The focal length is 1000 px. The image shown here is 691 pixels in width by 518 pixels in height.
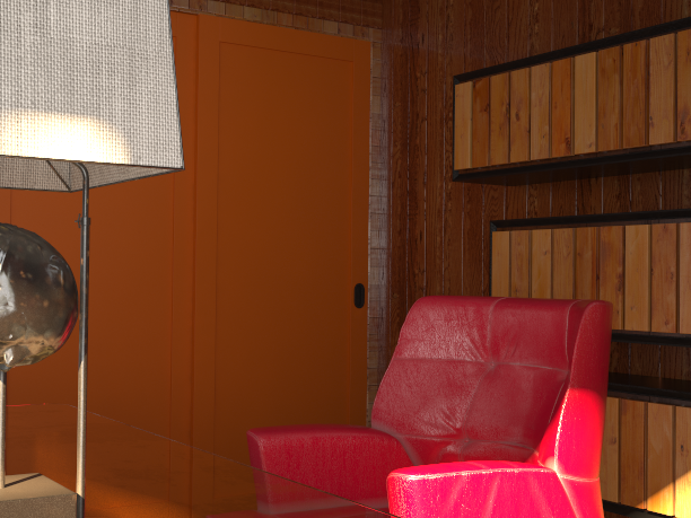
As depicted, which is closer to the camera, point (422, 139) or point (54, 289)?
point (54, 289)

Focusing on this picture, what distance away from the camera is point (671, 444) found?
2.89 m

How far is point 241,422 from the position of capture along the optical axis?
4.15 metres

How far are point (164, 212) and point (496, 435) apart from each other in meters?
2.07

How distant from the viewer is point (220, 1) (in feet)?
13.5

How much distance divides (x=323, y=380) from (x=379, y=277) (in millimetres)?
541

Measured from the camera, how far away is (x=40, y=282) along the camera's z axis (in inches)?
37.8

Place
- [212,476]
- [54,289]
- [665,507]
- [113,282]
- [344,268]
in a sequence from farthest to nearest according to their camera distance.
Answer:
[344,268], [113,282], [665,507], [212,476], [54,289]

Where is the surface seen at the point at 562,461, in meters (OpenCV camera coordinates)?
(0.41, 0.39, 1.95)

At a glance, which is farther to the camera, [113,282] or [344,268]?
[344,268]

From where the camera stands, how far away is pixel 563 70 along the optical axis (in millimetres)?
3246

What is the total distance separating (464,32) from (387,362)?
4.80 ft

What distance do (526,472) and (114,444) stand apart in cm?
85

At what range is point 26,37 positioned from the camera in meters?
0.86

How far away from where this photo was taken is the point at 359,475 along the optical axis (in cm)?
229

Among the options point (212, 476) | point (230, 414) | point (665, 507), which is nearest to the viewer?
point (212, 476)

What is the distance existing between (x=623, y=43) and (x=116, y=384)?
87.3 inches

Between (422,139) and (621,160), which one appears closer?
(621,160)

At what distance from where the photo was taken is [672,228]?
2.90 m

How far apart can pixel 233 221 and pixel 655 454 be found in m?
1.95

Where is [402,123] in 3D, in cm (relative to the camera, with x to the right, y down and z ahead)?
(25, -60, 443)

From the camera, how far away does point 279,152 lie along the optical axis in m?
4.28

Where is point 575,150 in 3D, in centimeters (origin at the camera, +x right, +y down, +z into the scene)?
(72, -34, 320)
